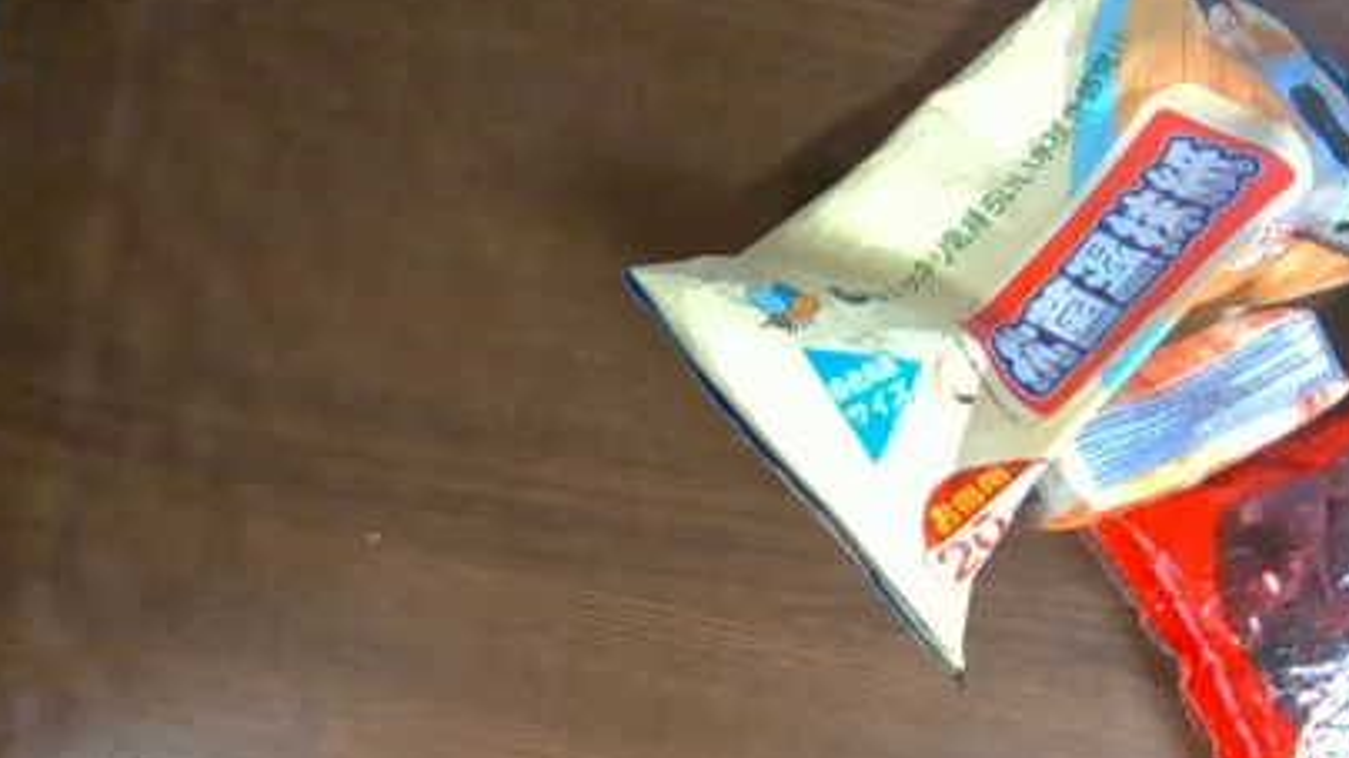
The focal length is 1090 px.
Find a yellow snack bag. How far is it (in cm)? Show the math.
Position in the image: (1146, 175)
Endpoints: (785, 478), (1306, 50)
Size in the image = sqrt((1306 - 785)^2 + (478 - 50)^2) = 674 px
Actual size: about 18.2 cm
Distance from the camera = focal length * actual size / size in the image = 1090 * 18.2 / 674 = 29.4 cm
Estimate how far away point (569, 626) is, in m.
0.335
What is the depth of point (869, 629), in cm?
33.4
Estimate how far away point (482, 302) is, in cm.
33.0
